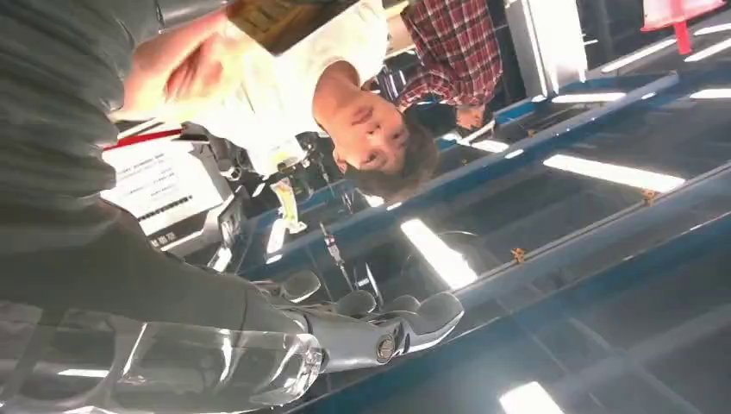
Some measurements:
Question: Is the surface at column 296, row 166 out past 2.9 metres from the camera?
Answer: no

